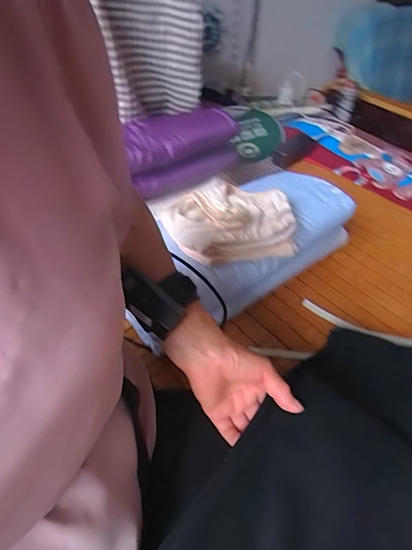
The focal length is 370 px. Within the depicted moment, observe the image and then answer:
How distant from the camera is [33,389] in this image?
0.193 m

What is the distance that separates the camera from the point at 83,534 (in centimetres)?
26.7

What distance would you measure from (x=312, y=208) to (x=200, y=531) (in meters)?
0.557

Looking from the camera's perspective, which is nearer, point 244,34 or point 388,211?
point 388,211

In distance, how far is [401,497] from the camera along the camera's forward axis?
370 mm

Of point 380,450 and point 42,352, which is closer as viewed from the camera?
point 42,352

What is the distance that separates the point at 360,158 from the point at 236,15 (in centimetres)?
84.0

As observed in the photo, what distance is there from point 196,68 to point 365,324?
0.655 m

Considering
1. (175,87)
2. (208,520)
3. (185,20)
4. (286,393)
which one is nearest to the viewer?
(208,520)

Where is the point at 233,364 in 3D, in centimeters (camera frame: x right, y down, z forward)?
(2.7, 8.8, 36.8)

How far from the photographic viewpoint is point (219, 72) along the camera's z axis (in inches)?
57.14

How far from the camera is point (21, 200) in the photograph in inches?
6.95

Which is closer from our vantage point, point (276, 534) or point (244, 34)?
point (276, 534)

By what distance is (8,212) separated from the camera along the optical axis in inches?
6.72

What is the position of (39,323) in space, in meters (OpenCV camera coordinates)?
(-0.082, 0.024, 0.189)

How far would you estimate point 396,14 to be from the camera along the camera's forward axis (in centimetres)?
174.2

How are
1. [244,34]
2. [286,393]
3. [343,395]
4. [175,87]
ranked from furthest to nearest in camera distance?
1. [244,34]
2. [175,87]
3. [343,395]
4. [286,393]

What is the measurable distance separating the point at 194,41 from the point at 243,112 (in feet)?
1.456

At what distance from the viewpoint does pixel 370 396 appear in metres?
0.461

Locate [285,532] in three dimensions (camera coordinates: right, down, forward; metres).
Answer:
(0.066, 0.212, 0.312)

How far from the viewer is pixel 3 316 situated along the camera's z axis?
0.568 ft

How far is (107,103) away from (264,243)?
41.6cm

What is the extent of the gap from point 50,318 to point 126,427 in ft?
0.538
